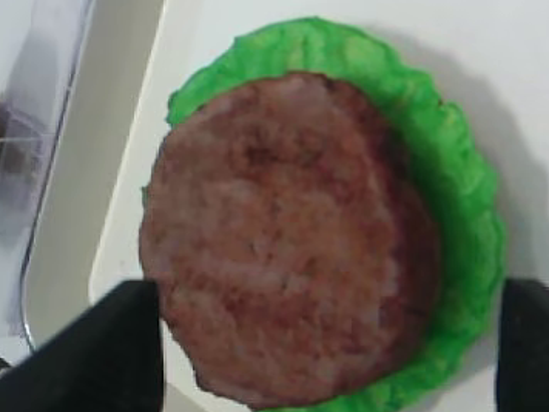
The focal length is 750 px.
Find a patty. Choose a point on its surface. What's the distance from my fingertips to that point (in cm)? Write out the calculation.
Where the fingertips would meet: pixel (328, 327), depth ≈ 12.2 cm
Patty: pixel (290, 236), depth ≈ 18.4 cm
Ahead = object depth − fingertip depth = 18.4 − 12.2 = 6.2 cm
Right of the fingertips ≈ -1.0 cm
Down from the fingertips ≈ -1.0 cm
Distance = √(ahead² + right² + down²) = √(6.2² + (-1.0)² + (-1.0)²) = 6.4 cm
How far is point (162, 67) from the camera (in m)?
0.28
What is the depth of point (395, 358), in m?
0.18
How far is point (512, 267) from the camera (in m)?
0.21
